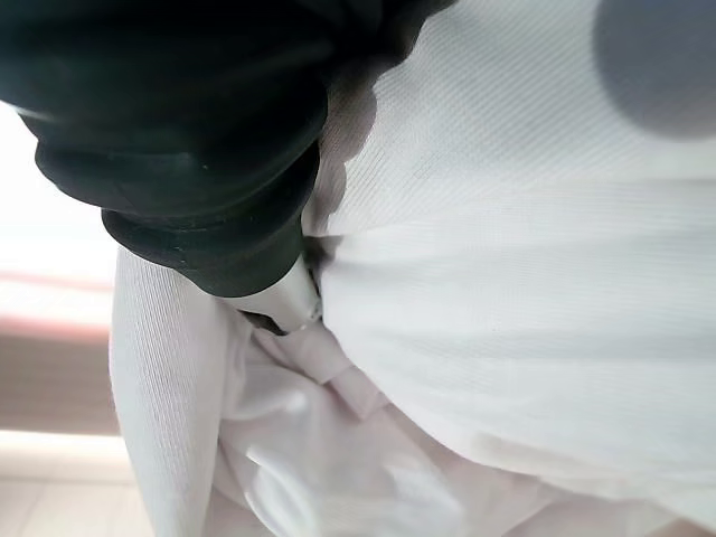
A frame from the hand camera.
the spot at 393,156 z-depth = 6.5 cm.
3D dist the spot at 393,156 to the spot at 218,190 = 3.3 cm.
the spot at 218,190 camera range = 6.5 cm.
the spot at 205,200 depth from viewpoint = 6.6 cm.
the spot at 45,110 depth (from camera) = 5.2 cm.
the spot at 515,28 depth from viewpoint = 6.0 cm.
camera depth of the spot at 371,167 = 6.7 cm.
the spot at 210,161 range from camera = 6.3 cm.
